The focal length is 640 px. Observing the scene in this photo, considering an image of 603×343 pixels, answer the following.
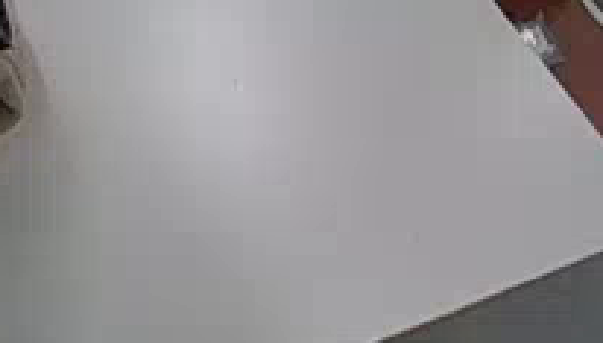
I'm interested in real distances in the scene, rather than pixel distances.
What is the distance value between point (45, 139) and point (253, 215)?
0.100 m

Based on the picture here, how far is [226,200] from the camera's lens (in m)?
0.299

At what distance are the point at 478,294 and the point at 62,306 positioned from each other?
0.212 meters

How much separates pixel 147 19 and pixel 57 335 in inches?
7.48

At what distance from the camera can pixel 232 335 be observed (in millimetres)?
258

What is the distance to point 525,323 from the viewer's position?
1.602m

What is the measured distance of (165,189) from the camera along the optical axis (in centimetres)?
28.7

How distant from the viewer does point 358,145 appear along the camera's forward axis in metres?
0.368

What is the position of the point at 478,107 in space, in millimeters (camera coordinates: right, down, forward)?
(122, -44, 451)

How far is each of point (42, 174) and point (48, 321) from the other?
0.066 meters

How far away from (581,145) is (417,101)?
5.76 inches

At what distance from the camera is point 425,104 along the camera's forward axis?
1.390ft

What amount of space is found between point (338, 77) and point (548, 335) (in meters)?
1.441

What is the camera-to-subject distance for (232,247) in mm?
285

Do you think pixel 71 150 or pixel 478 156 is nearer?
pixel 71 150

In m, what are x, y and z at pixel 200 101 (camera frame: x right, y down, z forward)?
(-0.053, -0.036, 0.330)

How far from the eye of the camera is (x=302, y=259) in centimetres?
29.9

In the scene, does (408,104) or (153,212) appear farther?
(408,104)

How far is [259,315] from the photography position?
0.270 m

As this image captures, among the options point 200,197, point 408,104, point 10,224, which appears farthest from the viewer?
point 408,104

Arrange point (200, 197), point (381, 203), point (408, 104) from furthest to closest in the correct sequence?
point (408, 104)
point (381, 203)
point (200, 197)

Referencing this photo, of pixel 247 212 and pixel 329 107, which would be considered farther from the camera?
pixel 329 107

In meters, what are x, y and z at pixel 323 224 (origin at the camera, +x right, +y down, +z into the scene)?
(0.010, 0.027, 0.318)
